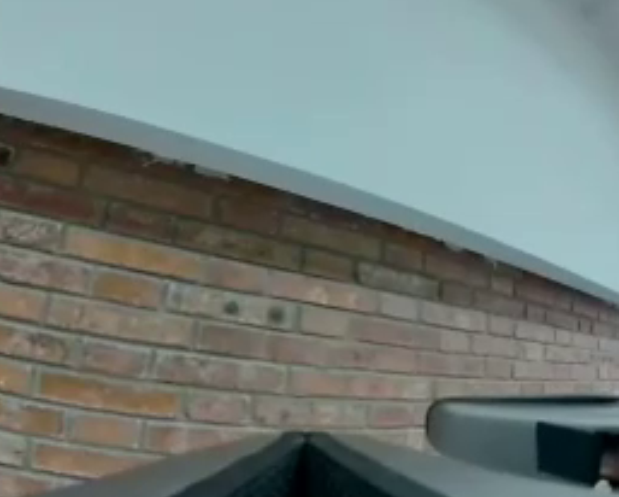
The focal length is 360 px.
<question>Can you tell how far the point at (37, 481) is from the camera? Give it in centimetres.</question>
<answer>About 42.8 cm</answer>
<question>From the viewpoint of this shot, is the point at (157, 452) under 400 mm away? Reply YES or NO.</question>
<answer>NO</answer>
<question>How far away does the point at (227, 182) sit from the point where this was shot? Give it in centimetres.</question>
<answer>About 66.7 cm</answer>
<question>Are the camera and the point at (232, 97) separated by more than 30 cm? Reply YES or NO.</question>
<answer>YES</answer>
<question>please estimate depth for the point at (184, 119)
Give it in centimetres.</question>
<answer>About 50.8 cm</answer>
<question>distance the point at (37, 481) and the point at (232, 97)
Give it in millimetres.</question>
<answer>About 689 mm</answer>
